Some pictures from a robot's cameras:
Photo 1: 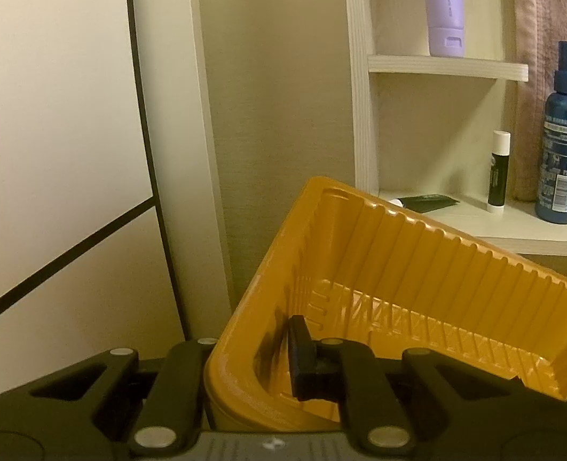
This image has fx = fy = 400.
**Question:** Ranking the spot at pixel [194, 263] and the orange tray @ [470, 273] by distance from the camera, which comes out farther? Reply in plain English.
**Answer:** Of the spot at pixel [194, 263] and the orange tray @ [470, 273], the one farther from the camera is the spot at pixel [194, 263].

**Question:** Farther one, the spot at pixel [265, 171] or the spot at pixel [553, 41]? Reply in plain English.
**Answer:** Of the spot at pixel [265, 171] and the spot at pixel [553, 41], the more remote from the camera is the spot at pixel [265, 171].

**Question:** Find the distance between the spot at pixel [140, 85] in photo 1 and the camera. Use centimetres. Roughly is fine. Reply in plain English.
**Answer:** Relative to the camera, the spot at pixel [140, 85] in photo 1 sits at a depth of 34 cm.

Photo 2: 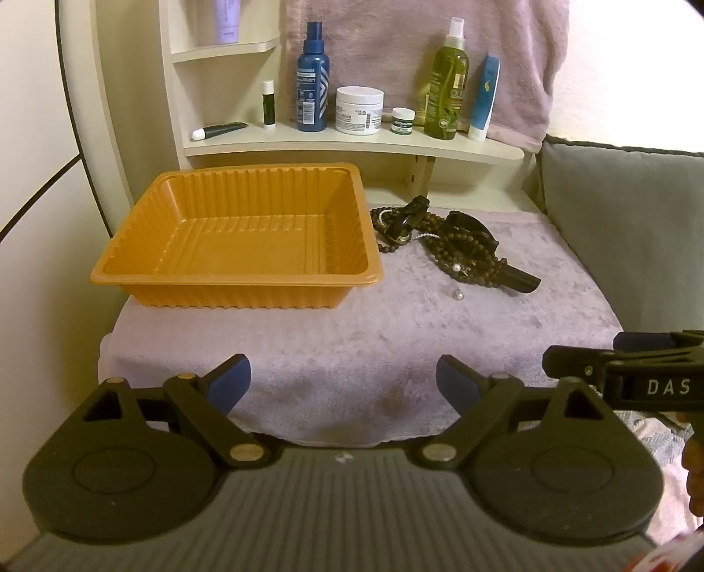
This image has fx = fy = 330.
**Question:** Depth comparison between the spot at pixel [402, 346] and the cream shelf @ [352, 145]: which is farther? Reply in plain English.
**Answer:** For the spot at pixel [402, 346] versus the cream shelf @ [352, 145], the deeper object is the cream shelf @ [352, 145].

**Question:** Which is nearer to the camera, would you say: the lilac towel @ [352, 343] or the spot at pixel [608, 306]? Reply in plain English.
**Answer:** When the lilac towel @ [352, 343] and the spot at pixel [608, 306] are compared by distance to the camera, the closer is the lilac towel @ [352, 343].

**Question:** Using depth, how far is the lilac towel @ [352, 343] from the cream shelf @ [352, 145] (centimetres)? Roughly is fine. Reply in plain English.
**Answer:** Taking depth into account, the lilac towel @ [352, 343] and the cream shelf @ [352, 145] are 25 cm apart.

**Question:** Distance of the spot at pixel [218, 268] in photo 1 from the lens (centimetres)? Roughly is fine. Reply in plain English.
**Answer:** The distance from the camera to the spot at pixel [218, 268] in photo 1 comes out to 41 cm.

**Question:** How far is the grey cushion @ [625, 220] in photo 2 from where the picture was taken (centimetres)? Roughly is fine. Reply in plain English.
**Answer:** As far as I can tell, the grey cushion @ [625, 220] in photo 2 is 32 cm from the camera.

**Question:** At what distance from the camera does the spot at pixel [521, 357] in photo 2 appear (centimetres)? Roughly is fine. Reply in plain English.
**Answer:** The spot at pixel [521, 357] in photo 2 lies at roughly 29 cm from the camera.

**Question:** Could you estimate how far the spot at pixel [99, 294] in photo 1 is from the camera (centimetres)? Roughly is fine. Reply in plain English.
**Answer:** The camera is separated from the spot at pixel [99, 294] in photo 1 by 31 cm.

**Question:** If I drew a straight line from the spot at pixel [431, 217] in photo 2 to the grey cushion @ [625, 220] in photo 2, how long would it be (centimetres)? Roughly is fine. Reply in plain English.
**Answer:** Taking depth into account, the spot at pixel [431, 217] in photo 2 and the grey cushion @ [625, 220] in photo 2 are 28 cm apart.

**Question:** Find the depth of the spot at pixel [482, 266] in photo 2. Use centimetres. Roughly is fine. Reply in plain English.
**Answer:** The photo places the spot at pixel [482, 266] in photo 2 at a depth of 35 cm.

